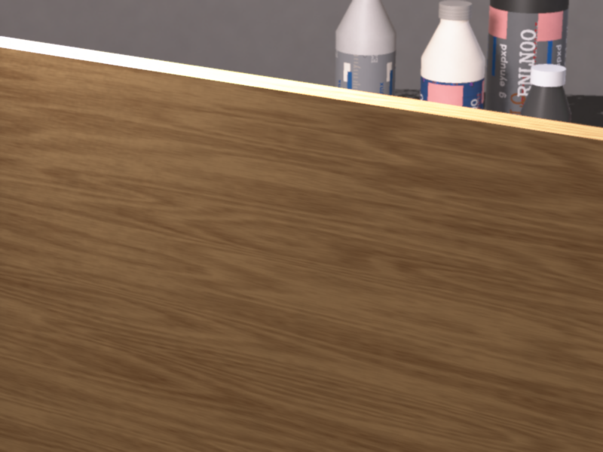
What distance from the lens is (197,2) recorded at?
4764 millimetres

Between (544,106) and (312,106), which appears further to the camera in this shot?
(544,106)

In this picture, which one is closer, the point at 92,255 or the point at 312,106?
the point at 312,106

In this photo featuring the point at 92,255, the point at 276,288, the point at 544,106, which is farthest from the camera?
the point at 544,106

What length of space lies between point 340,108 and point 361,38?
0.784 meters

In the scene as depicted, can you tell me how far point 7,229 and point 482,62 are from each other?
66.1cm

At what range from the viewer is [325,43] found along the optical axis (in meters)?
4.766

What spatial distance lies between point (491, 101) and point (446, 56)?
0.402ft

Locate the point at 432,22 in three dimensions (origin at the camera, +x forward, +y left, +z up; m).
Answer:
(4.716, -0.378, 0.590)

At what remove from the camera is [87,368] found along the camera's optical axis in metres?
0.950

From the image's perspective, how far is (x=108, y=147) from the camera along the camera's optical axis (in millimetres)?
897

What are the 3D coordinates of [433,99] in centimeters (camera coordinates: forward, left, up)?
(150.2, -12.1, 11.7)

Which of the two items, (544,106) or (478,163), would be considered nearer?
(478,163)

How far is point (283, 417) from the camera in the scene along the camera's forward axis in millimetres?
885

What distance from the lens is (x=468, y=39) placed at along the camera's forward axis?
149.1cm

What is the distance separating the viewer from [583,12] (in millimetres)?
4665

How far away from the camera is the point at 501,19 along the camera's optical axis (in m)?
1.558

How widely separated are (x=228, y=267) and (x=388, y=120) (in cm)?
13.4

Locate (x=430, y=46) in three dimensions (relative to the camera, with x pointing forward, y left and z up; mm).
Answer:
(1501, -119, 166)

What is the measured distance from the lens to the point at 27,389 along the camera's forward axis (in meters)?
0.981

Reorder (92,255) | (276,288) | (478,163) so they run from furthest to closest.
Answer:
(92,255) > (276,288) > (478,163)

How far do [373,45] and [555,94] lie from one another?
0.788ft

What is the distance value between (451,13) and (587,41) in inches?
129.76
